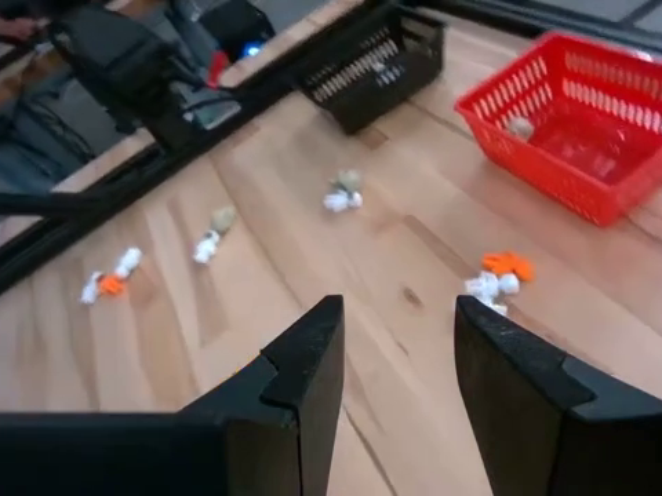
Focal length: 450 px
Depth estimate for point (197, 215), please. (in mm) ~510mm
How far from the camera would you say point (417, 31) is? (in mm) ~492mm
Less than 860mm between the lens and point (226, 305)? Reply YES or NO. YES
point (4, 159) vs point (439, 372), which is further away point (4, 159)
